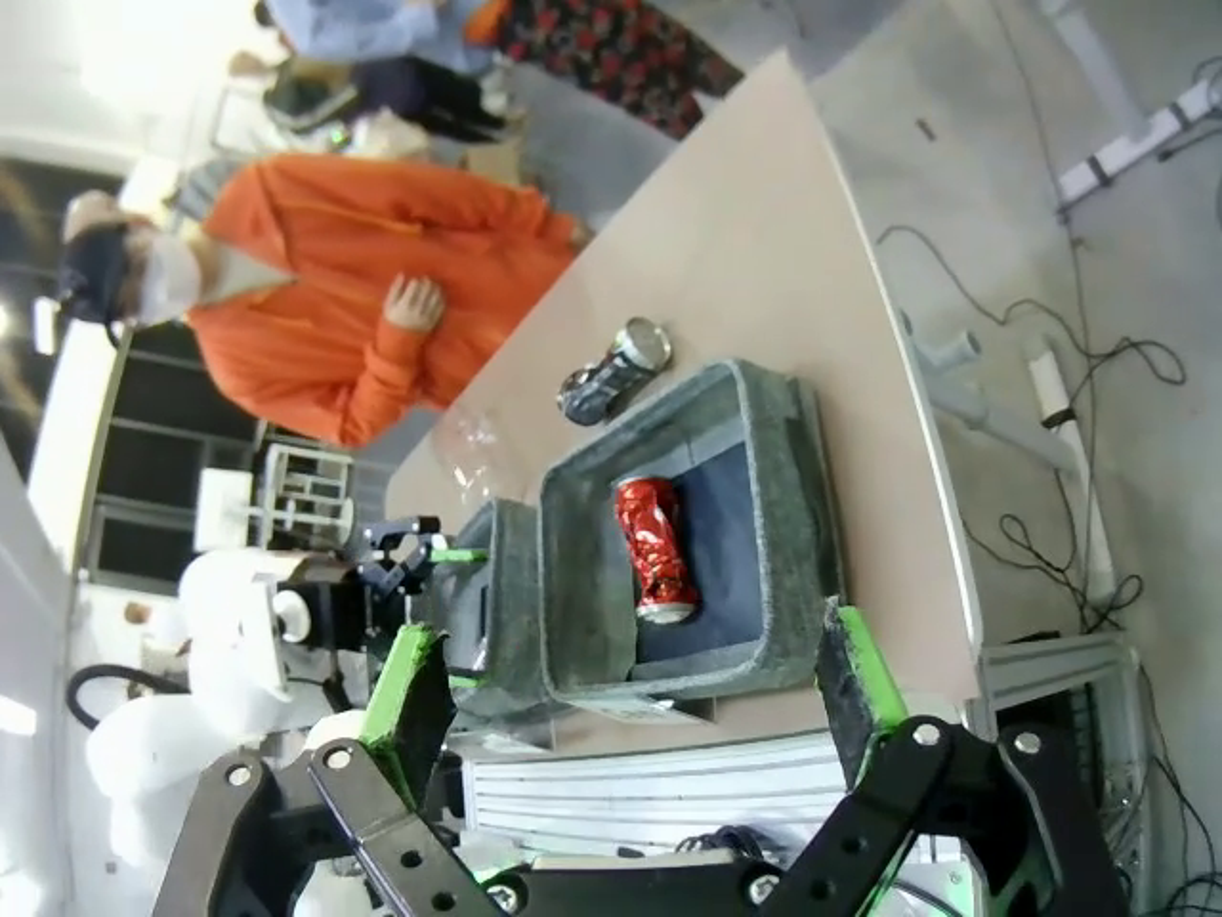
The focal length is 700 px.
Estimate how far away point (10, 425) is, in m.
3.795
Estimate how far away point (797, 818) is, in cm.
61.4
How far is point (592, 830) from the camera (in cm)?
88.8
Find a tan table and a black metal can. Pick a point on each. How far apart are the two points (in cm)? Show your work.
Tan table: pixel (766, 211), depth ~ 58.2 cm
Black metal can: pixel (615, 375), depth ~ 67.3 cm
Gap across the image ~ 19.3 cm
Depth gap = 67.3 - 58.2 = 9.1 cm
Total distance = sqrt(gap across the image**2 + depth gap**2) = sqrt(19.3**2 + 9.1**2) = 21.3 cm
